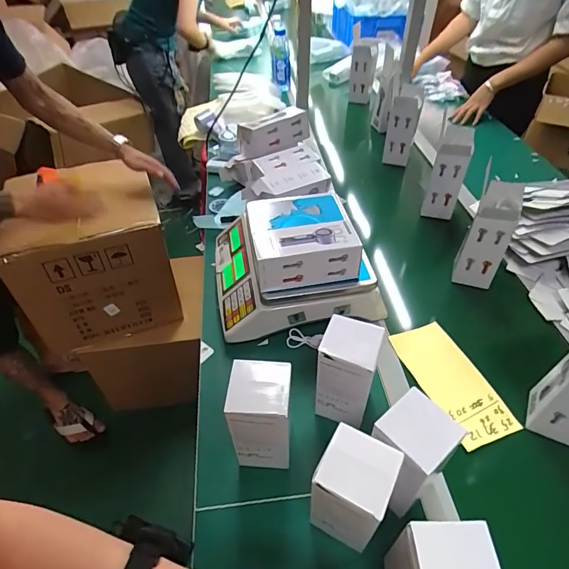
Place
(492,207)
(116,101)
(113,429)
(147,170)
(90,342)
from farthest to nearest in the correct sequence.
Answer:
(116,101), (113,429), (90,342), (147,170), (492,207)

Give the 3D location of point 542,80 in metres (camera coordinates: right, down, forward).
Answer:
(0.807, -0.637, 1.243)

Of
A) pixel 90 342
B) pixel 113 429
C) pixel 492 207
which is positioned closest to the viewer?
pixel 492 207

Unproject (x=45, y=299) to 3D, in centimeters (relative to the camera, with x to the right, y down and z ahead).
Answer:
(-60.3, 3.9, 100.2)

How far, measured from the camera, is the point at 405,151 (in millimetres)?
1119

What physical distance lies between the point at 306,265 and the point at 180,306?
26.33 inches

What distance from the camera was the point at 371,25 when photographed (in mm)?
1624

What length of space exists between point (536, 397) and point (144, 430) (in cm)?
115.5

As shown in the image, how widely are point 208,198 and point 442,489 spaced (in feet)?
2.664

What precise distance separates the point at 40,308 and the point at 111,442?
550 millimetres

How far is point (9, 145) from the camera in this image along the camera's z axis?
1591 millimetres

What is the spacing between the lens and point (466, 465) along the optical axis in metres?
0.702

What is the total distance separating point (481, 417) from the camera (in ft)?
2.000

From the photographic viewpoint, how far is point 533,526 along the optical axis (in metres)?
0.642

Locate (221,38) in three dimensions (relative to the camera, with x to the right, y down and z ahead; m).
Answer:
(-0.298, -1.158, 1.870)

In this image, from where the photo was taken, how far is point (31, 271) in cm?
93.4

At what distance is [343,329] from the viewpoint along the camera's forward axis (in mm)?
514

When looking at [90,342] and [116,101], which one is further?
[116,101]

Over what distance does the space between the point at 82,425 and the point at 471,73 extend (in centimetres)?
181.1

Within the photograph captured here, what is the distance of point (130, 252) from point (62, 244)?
15.1cm

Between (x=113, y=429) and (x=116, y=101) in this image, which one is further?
(x=116, y=101)

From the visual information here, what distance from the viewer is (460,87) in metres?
1.470

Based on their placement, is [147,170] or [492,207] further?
[147,170]
